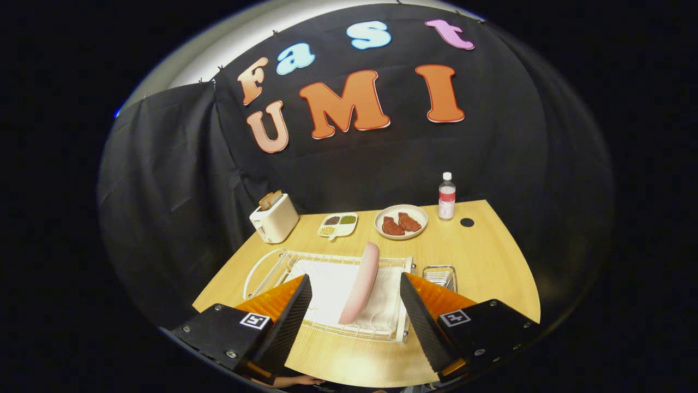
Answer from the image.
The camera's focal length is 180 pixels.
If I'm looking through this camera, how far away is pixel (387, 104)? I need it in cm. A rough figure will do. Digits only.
56

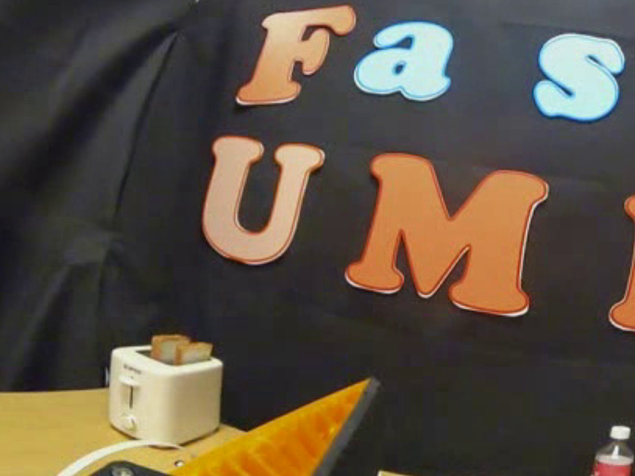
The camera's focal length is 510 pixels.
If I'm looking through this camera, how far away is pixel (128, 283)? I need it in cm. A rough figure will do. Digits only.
113

